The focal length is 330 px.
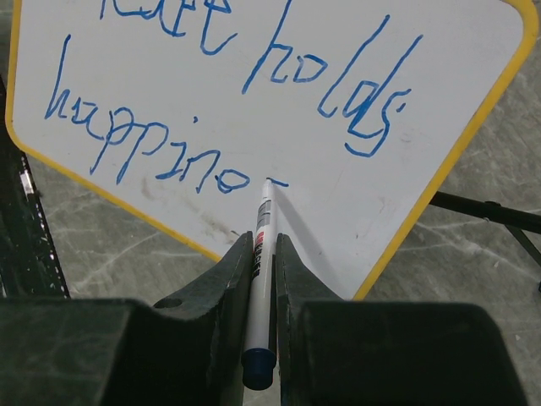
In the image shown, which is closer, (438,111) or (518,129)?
(438,111)

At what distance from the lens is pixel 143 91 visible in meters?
0.216

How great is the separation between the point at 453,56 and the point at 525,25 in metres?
0.032

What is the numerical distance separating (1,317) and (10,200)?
0.458 metres

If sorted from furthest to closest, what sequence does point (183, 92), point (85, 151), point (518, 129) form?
point (518, 129)
point (85, 151)
point (183, 92)

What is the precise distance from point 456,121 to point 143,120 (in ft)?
0.627

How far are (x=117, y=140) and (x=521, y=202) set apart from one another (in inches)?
15.93

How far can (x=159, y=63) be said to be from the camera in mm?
209

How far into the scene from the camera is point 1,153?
1.304 ft

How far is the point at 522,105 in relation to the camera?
377 millimetres

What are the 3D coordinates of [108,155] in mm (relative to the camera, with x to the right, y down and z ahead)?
(-119, -33, 233)

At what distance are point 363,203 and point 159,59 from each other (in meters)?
0.157

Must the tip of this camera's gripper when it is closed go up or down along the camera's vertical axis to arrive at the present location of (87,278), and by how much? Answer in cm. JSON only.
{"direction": "down", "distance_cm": 6.8}

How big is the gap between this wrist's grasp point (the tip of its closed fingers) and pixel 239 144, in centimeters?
8.3

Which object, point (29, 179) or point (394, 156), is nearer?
point (394, 156)

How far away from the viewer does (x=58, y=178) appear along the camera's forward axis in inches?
15.35

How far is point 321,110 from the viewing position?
0.631ft

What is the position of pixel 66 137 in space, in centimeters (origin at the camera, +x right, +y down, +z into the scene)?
(-15.2, -4.7, 23.6)

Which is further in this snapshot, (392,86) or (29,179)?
(29,179)

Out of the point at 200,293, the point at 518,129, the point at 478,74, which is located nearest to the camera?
the point at 200,293

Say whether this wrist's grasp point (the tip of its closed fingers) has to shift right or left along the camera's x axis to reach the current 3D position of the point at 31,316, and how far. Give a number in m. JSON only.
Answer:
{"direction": "left", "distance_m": 0.019}

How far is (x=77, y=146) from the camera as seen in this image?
0.236 m

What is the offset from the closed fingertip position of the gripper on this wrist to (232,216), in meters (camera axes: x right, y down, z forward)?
(-0.025, -0.009, 0.074)

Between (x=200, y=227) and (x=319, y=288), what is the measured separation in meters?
0.157

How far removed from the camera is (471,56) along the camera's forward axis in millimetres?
168

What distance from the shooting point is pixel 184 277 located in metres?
0.367

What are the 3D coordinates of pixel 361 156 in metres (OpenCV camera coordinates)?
(0.049, -0.027, 0.194)
